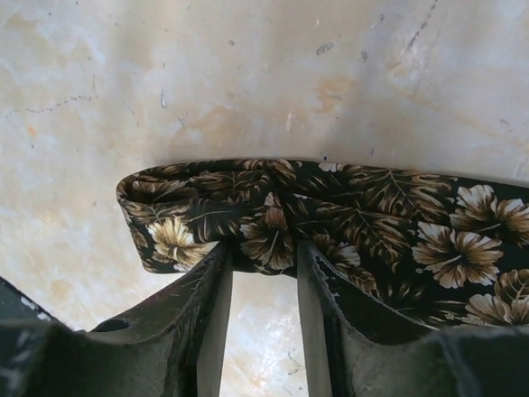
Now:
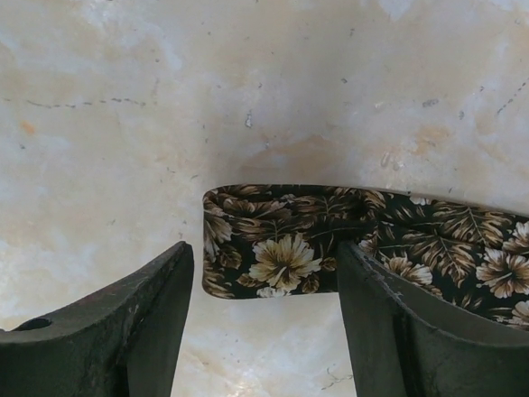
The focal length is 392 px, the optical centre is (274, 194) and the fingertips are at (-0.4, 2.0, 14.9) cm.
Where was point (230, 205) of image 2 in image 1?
[137, 188]
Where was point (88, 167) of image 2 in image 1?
[71, 158]
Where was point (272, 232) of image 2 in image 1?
[153, 215]
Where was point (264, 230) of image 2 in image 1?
[146, 214]
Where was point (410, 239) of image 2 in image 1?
[324, 213]
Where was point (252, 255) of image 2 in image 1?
[150, 236]
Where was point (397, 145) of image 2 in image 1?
[300, 105]
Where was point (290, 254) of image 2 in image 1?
[174, 237]
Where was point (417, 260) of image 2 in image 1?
[340, 237]
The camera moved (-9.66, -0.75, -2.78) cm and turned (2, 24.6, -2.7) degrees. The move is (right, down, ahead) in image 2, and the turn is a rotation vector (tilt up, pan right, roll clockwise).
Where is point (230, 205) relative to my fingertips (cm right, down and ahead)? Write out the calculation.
Match in image 1: (137, 188)
Lens distortion: small
Without the rotation = (137, 188) rotated by (-2, -24.6, 2.7) degrees = (-102, 189)
Disparity in x = -102 - 230 = -332 px
Pixels from centre = -102 - 274 = -376 px
Depth = (focal length * move right - pixels from centre * move ahead) / disparity = (392 * (-9.66) - (-376) * (-2.78)) / (-332) = (-3786.72 - 1045.28) / (-332) = -4832 / (-332) = 14.6 cm
Right of the camera = (x - centre x) * depth / focal length = (230 - 274) * 14.6 / 392 = -1.6 cm
Down from the camera = (y - centre y) * depth / focal length = (205 - 194) * 14.6 / 392 = 0.4 cm
Offset = (right, down, depth) - fingertips = (-1.6, 0.4, 14.6) - (-0.4, 2.0, 14.9) = (-1.2, -1.6, -0.3) cm
Between the fingers? maybe
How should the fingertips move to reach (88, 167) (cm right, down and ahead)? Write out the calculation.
Match in image 1: (71, 158)
Lens distortion: small
Without the rotation = (71, 158) rotated by (-2, -24.6, 2.7) degrees = (-222, 140)
Disparity in x = -222 - 88 = -310 px
Pixels from centre = -222 - 274 = -496 px
Depth = (focal length * move right - pixels from centre * move ahead) / disparity = (392 * (-9.66) - (-496) * (-2.78)) / (-310) = (-3786.72 - 1378.88) / (-310) = -5165.6 / (-310) = 16.7 cm
Right of the camera = (x - centre x) * depth / focal length = (88 - 274) * 16.7 / 392 = -7.9 cm
Down from the camera = (y - centre y) * depth / focal length = (167 - 194) * 16.7 / 392 = -1.2 cm
Offset = (right, down, depth) - fingertips = (-7.9, -1.2, 16.7) - (-0.4, 2.0, 14.9) = (-7.5, -3.2, 1.8) cm
Between the fingers? no
